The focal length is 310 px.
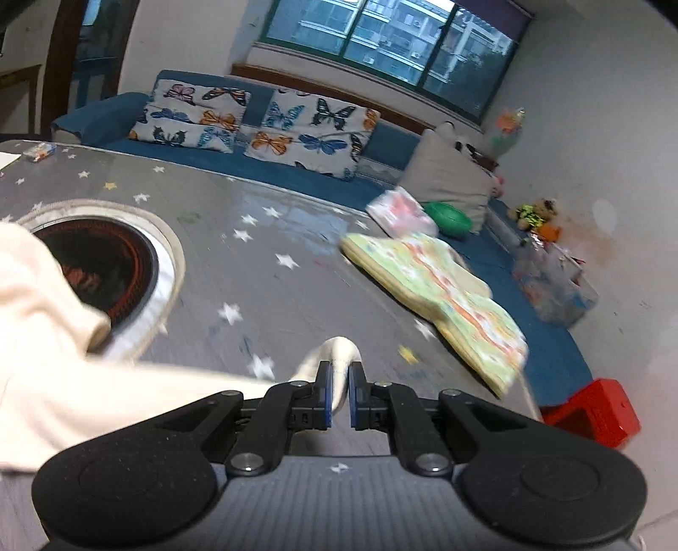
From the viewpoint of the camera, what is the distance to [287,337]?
0.31m

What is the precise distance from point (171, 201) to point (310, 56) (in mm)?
2267

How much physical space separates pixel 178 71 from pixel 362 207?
1431mm

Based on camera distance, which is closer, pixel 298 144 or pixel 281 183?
pixel 281 183

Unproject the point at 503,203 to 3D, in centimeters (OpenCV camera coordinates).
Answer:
(117.7, -63.1, 197.6)

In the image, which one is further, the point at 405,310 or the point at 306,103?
the point at 306,103

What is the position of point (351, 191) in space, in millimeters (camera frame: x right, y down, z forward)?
(66, -526, 1595)

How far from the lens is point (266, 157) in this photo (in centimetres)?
155.6

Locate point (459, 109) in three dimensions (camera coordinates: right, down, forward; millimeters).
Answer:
(1090, -1641, 2337)

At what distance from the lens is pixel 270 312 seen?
0.33 m

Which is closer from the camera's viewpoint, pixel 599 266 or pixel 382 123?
pixel 599 266

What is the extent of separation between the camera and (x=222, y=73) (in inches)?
61.10

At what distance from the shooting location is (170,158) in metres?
1.23

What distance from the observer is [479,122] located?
2.40m

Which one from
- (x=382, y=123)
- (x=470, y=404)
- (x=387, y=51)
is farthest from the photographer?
(x=387, y=51)

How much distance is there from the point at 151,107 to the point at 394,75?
76.55 inches

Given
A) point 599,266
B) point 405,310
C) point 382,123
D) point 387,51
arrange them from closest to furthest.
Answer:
point 405,310
point 599,266
point 382,123
point 387,51

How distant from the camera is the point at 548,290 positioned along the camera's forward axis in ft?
4.10

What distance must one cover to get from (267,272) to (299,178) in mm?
1261

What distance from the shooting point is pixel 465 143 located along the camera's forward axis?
1843 millimetres

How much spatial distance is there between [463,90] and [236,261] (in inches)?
112.88

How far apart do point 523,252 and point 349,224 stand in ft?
4.30

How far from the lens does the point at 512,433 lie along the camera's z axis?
60 millimetres
